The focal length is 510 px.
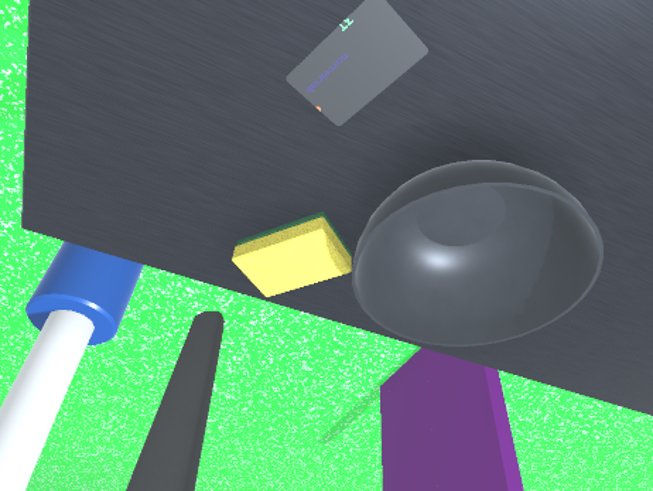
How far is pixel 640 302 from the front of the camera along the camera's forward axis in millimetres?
509

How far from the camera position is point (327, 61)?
0.343 metres

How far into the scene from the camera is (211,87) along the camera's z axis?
14.27 inches

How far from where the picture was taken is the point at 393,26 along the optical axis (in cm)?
32.3

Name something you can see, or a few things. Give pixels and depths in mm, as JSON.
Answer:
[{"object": "bowl", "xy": [475, 255], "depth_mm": 461}, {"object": "sponge", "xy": [293, 255], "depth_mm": 447}, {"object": "card", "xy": [358, 60], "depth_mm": 340}]

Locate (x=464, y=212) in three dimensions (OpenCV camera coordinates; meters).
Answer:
(0.118, -0.028, 0.429)

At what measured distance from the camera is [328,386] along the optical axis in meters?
1.896

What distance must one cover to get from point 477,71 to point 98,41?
255 mm

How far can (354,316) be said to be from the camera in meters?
0.549

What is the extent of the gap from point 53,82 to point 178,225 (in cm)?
14.9

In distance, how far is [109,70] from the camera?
358 mm

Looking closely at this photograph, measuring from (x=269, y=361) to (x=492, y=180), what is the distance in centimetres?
156.3

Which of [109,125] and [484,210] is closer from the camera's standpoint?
[109,125]

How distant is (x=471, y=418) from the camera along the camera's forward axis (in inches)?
51.82

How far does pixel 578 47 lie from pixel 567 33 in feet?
0.046

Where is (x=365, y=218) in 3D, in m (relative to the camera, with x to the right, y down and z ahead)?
(0.035, -0.024, 0.445)
